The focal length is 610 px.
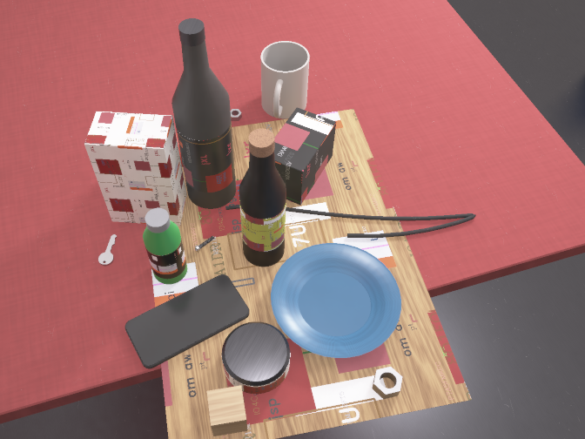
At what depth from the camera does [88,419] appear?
5.354 feet

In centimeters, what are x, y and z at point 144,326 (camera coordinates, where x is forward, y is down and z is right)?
(79.1, 14.1, -19.5)

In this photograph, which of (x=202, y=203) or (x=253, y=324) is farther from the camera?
(x=202, y=203)

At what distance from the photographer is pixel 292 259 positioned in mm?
846

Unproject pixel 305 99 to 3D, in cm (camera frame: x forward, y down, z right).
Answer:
(103.7, -20.4, 2.3)

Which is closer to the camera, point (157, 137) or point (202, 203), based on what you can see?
point (157, 137)

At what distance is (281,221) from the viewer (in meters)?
0.795

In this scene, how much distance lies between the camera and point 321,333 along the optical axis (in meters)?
0.799

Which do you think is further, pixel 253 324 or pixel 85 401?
pixel 85 401

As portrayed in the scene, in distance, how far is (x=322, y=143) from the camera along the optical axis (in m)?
0.900

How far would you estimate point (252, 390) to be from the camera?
29.07 inches

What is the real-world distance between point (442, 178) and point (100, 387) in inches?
23.28

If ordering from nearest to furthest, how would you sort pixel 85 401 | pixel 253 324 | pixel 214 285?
pixel 253 324
pixel 214 285
pixel 85 401

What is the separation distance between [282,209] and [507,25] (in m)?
2.296

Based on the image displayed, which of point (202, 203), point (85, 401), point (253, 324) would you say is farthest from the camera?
point (85, 401)

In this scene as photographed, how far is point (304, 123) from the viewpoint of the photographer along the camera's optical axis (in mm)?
920

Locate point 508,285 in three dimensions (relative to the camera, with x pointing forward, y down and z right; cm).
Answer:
(192.6, 20.4, 66.9)

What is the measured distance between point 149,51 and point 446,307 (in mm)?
1195

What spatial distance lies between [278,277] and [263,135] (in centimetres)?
22.1

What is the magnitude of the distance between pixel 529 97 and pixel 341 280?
1887 mm

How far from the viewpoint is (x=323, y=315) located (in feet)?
2.669

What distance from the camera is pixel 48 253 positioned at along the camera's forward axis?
863mm

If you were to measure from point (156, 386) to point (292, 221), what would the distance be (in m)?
0.992
